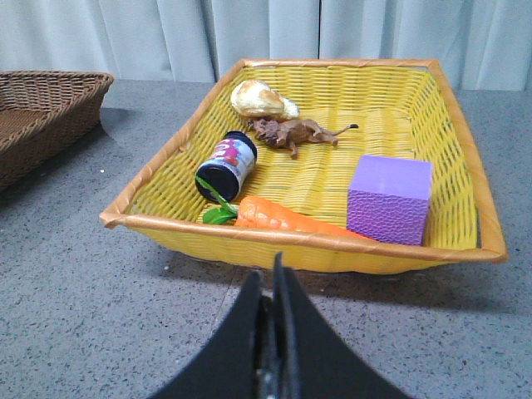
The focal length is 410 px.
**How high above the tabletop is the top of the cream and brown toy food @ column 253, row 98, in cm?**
8.3 centimeters

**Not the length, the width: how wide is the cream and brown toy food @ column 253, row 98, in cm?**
4.1 centimeters

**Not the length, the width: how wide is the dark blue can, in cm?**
4.3 centimeters

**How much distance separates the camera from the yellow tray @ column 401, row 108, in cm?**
57.7 centimeters

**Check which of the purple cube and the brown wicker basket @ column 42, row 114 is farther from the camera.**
the brown wicker basket

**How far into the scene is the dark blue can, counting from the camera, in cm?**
41.7 centimeters

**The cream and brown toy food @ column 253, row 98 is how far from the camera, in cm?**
49.8 centimeters

